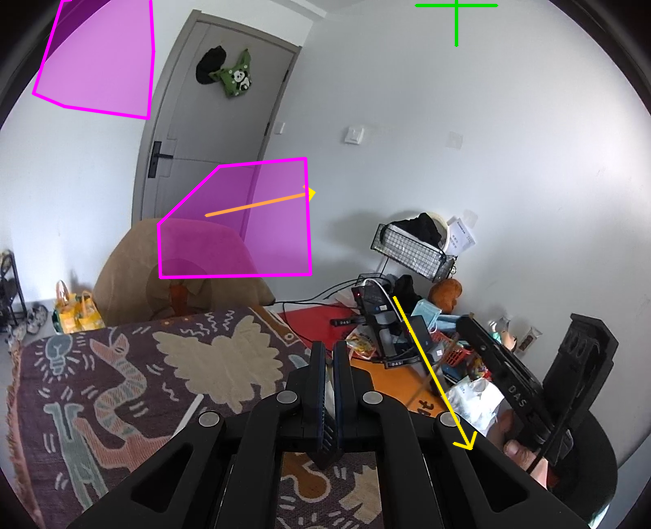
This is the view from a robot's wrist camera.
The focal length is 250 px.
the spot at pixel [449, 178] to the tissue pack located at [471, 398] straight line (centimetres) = 69.3
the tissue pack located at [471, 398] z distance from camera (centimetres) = 45.6
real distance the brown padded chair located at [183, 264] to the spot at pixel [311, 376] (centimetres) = 70.5
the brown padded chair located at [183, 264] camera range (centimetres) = 65.3
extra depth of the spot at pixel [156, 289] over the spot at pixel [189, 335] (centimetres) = 12.5
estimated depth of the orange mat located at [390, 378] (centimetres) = 57.1
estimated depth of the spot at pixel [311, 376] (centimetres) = 9.3
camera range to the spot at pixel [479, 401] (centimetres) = 44.5
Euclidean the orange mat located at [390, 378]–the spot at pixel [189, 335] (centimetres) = 48.2
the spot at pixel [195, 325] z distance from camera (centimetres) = 51.7
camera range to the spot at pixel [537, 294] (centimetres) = 56.3
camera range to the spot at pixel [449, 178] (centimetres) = 74.3
